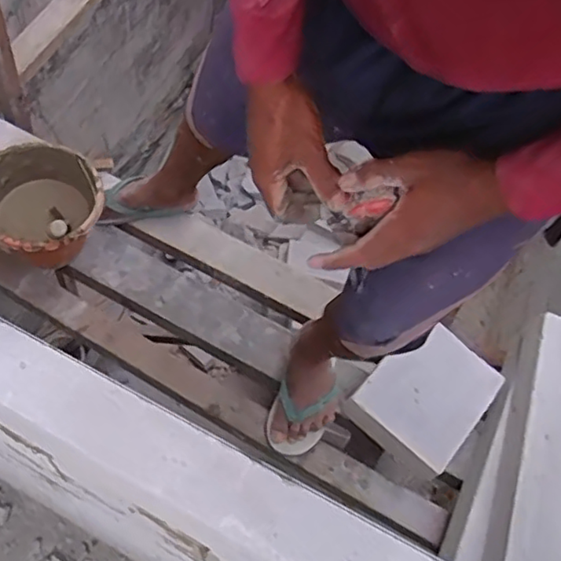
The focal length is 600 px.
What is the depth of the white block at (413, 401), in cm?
117.5
